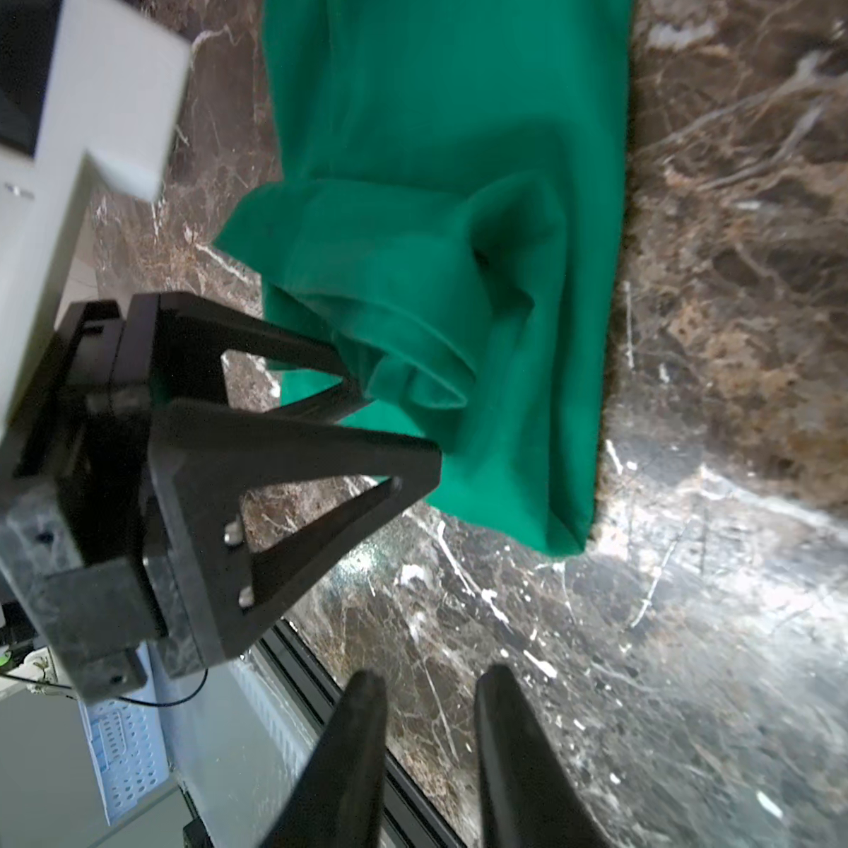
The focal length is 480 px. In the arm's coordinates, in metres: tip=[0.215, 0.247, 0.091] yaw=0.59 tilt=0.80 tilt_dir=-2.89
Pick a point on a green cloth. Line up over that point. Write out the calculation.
Green cloth: pixel (443, 104)
Where the gripper would land: (613, 546)
Gap right in the picture: about -0.063 m
Gap up in the picture: about 0.131 m
Picture right, in the arm's axes = (cos(yaw), sin(yaw)) = (cos(0.59), sin(0.59)) = (0.831, 0.556)
Picture up, in the arm's axes = (-sin(yaw), cos(yaw)) = (-0.556, 0.831)
Move = gap right * picture right + gap up * picture up = -0.063 * (0.831, 0.556) + 0.131 * (-0.556, 0.831) = (-0.125, 0.074) m
Goal = tip + move = (0.215, 0.247) + (-0.125, 0.074) = (0.090, 0.321) m
Distance to move = sqrt((-0.125)^2 + 0.074^2) = 0.145 m
Already lined up (within 0.02 m)? 0.145 >= 0.02, so no
